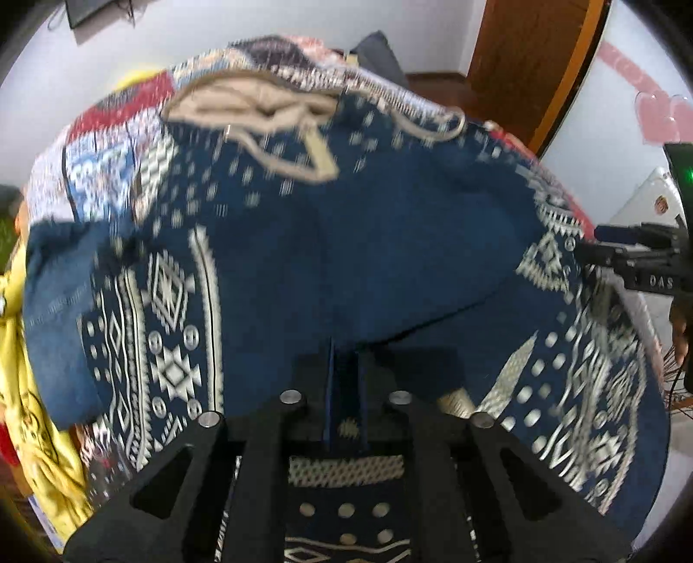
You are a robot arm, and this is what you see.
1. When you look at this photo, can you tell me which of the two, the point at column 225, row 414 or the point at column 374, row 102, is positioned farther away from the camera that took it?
The point at column 374, row 102 is deeper.
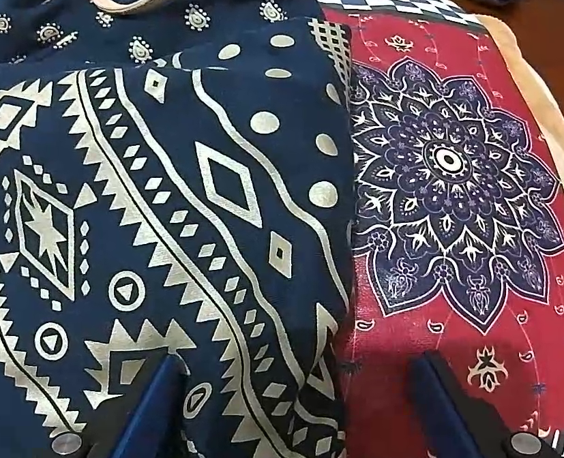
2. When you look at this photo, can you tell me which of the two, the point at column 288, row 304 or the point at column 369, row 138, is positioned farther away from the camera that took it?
The point at column 369, row 138 is deeper.
